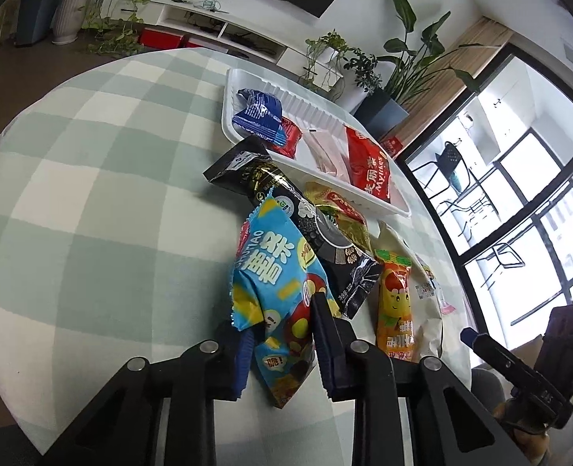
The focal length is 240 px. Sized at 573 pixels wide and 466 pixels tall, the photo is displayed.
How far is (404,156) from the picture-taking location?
2709mm

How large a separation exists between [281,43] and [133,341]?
2014mm

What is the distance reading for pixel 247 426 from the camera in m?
0.099

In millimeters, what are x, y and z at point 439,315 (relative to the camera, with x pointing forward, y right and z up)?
(185, 143, -75)

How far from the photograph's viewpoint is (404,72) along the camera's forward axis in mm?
1793

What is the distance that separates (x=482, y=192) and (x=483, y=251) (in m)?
1.546

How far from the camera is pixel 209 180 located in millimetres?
163

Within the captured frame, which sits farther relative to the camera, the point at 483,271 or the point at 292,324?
the point at 483,271

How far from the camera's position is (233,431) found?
9.3cm

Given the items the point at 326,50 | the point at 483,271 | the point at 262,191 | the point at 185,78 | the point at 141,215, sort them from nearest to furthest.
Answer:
the point at 141,215 < the point at 262,191 < the point at 185,78 < the point at 326,50 < the point at 483,271

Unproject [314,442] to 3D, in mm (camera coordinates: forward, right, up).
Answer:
(108, 18, -129)

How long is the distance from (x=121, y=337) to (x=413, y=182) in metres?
3.028

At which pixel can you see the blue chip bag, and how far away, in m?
(269,277), 0.104 m

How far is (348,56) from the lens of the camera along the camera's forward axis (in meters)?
1.762

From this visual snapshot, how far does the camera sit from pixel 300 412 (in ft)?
0.387

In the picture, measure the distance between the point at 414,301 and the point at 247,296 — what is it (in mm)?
173

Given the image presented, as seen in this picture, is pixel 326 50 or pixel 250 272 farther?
pixel 326 50

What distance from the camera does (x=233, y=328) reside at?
9.0cm
